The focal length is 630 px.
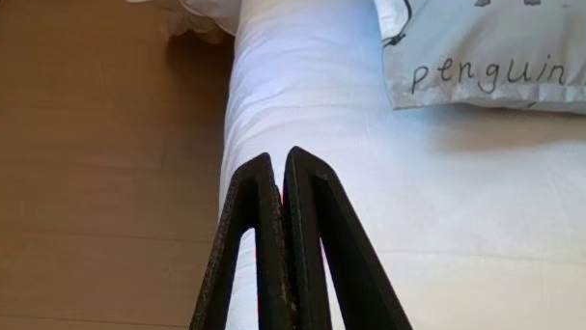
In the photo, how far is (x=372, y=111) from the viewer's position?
0.585 metres

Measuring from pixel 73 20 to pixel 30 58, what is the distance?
22.3 cm

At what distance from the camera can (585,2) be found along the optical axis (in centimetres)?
53.6

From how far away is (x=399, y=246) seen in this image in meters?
0.462

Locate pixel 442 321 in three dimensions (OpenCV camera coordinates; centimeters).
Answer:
(9.7, 10.4, 41.8)

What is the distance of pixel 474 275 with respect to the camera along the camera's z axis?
0.447 m

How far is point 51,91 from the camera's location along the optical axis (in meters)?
1.508

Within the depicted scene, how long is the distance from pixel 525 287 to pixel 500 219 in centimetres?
6.4

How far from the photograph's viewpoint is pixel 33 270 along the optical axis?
109.4 centimetres

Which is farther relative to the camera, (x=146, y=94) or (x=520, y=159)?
(x=146, y=94)

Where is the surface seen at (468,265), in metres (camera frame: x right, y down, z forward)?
(0.122, 0.072, 0.453)

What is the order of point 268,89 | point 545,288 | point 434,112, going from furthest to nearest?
point 268,89 → point 434,112 → point 545,288

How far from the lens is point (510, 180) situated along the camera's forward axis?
0.527 m

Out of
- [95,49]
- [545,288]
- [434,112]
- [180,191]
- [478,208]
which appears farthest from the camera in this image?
[95,49]

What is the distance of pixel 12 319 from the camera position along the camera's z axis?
1012 mm

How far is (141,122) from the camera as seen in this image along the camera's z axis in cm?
145.5

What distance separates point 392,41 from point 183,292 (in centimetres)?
71.3

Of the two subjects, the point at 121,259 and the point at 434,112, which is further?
the point at 121,259

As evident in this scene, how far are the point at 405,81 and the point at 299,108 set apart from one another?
12.8 centimetres

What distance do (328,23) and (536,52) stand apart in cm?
24.8

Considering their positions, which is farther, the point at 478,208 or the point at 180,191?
the point at 180,191

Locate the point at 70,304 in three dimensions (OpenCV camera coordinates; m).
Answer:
(-0.391, 0.245, 1.052)

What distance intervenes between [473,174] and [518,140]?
0.241 feet
